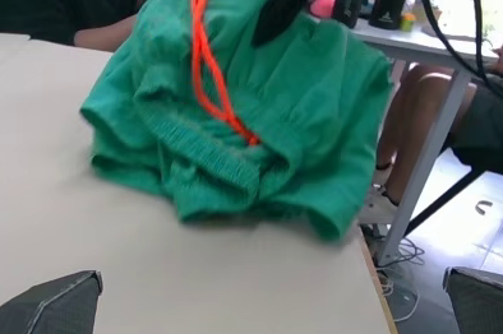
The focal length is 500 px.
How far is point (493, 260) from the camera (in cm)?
151.5
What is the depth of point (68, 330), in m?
0.08
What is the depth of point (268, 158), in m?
0.37
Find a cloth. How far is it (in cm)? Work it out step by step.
Position in the image: (310, 91)
Edges: (121, 47), (369, 180)
Apparent size = √((369 - 121)² + (180 - 47)²) = 281 px
Actual size ≈ 22.7 cm
Distance from the camera = focal length · actual size / apparent size = 500 · 22.7 / 281 = 40.4 cm
